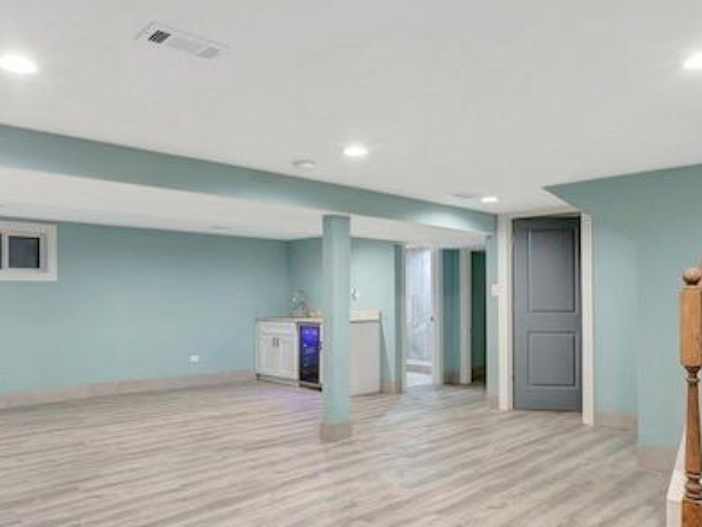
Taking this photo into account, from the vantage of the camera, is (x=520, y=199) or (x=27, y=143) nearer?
(x=27, y=143)

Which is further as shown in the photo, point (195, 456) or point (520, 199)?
point (520, 199)

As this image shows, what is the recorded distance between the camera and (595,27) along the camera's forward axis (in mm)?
2268

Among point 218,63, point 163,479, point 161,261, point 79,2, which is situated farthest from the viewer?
point 161,261

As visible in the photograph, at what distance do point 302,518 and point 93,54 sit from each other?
276 centimetres

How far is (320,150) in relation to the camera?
155 inches

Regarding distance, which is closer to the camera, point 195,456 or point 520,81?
point 520,81

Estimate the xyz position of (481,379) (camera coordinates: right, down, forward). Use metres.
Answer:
(2.12, 1.93, 9.41)

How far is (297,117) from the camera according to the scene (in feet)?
10.6

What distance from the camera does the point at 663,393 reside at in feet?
15.2

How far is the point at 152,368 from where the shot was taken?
318 inches

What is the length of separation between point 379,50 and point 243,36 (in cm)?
56

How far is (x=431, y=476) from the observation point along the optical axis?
13.9 feet

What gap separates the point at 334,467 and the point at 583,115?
3045mm

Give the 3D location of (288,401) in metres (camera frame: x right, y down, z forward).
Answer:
(-0.84, 1.83, 7.32)

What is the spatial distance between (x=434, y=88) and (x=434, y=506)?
8.38 ft

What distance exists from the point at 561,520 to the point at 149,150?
356cm

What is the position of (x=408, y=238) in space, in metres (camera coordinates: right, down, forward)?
(0.74, -0.32, 7.57)

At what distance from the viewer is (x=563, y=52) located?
2.48 metres

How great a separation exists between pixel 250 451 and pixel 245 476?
0.70 meters

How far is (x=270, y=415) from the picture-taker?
6.40 meters

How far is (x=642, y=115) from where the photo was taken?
3.36 m

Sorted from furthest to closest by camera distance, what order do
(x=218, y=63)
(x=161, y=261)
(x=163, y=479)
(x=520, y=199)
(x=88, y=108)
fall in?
(x=161, y=261), (x=520, y=199), (x=163, y=479), (x=88, y=108), (x=218, y=63)
